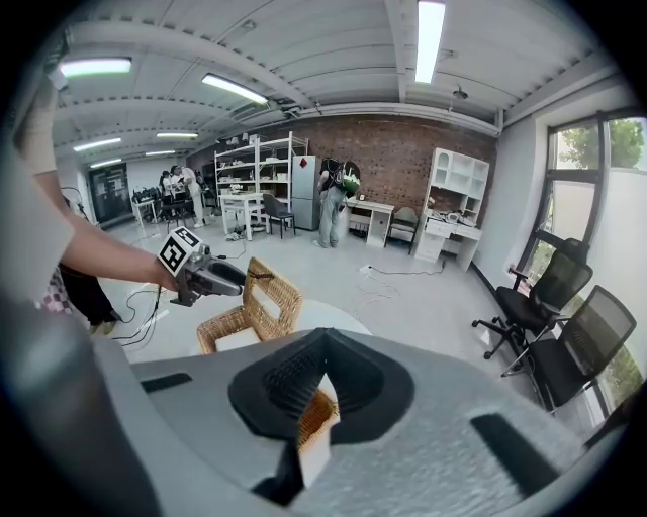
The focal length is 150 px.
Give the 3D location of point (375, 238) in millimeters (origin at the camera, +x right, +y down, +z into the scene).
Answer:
(947, -305, 2797)

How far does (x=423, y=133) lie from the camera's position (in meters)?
2.086

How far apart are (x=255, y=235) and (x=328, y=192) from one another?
1.685 meters

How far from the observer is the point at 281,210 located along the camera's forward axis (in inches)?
105.56

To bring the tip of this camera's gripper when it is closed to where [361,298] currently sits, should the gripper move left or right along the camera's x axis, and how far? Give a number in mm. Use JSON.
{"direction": "right", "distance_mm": 370}

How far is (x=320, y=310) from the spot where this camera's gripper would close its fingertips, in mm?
397

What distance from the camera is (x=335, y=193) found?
2103mm

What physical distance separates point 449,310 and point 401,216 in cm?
194.3

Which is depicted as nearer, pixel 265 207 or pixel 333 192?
pixel 333 192

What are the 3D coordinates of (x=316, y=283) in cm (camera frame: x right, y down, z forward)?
(-9.2, 31.5, 168.3)

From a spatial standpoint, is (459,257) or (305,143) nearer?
(459,257)

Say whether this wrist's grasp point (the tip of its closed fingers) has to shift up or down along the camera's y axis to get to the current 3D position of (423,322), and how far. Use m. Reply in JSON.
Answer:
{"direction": "down", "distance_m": 0.573}

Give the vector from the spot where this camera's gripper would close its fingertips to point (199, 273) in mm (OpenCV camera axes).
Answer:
(-238, -17, 143)

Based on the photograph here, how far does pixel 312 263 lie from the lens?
207.4 cm

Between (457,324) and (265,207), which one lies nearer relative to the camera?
(457,324)

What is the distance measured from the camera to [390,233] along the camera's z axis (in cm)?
291.0

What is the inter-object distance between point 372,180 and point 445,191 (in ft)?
4.650

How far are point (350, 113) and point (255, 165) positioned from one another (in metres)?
2.373

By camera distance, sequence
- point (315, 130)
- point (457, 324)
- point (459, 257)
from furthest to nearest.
point (315, 130) → point (459, 257) → point (457, 324)

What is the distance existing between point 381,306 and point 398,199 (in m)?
2.289

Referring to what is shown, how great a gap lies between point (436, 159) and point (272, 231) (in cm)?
334.4

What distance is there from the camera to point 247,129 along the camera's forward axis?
3.509m

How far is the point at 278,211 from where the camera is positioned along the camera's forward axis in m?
2.498

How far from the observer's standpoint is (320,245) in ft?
8.417

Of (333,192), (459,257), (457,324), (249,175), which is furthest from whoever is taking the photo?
(249,175)

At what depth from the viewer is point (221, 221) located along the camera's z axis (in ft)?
11.967

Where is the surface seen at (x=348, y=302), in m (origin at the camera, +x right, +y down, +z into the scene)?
(0.221, 0.457, 1.427)
